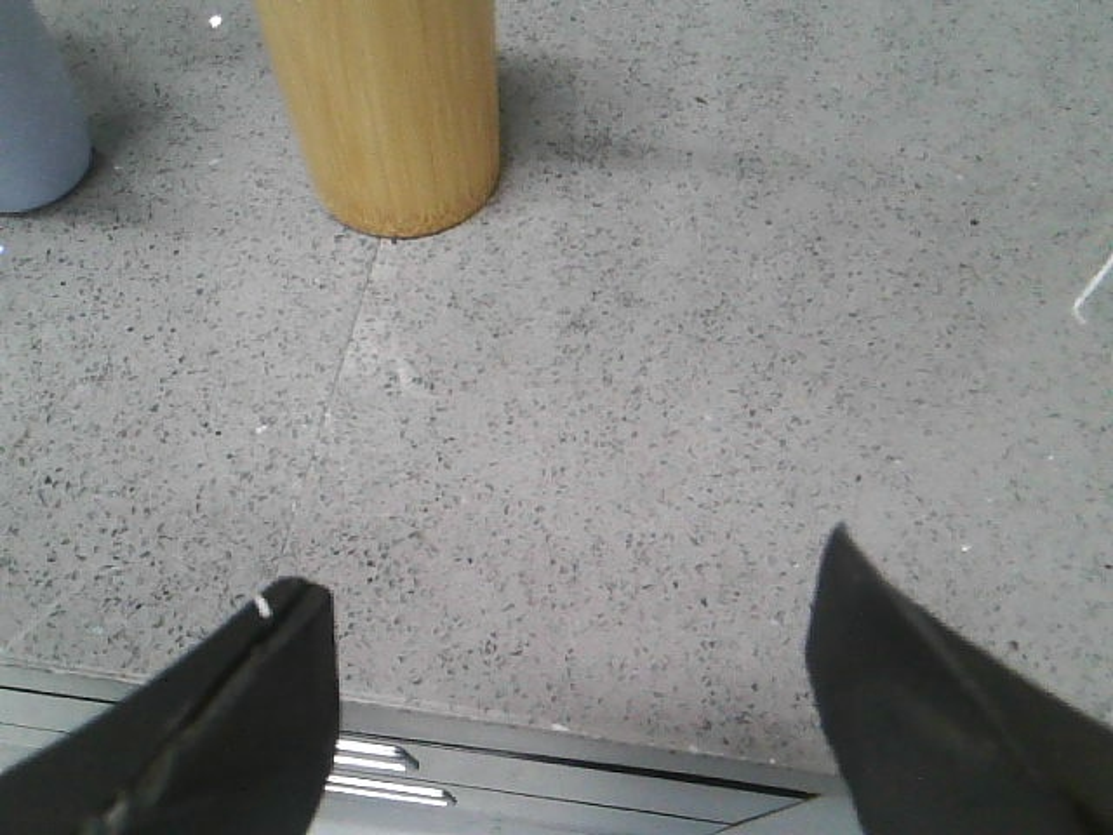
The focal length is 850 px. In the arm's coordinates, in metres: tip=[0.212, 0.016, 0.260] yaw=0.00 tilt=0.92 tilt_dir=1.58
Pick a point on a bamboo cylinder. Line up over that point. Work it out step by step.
Bamboo cylinder: at (388, 82)
Going straight down, the gripper lands at: (579, 792)
Gap right in the image ≈ -0.055 m
Gap up in the image ≈ 0.202 m
Image right, in the arm's axes = (cos(yaw), sin(yaw)) = (cos(0.00), sin(0.00)) = (1.000, 0.000)
Image up, in the arm's axes = (-sin(yaw), cos(yaw)) = (0.000, 1.000)
Move = gap right · image right + gap up · image up = -0.055 · (1.000, 0.000) + 0.202 · (0.000, 1.000) = (-0.055, 0.202) m
Goal = tip + move = (0.212, 0.016) + (-0.055, 0.202) = (0.157, 0.218) m
Length of the move = √((-0.055)² + 0.202²) = 0.209 m
Lined up to begin with (within 0.02 m)? 0.209 ≥ 0.02, so no
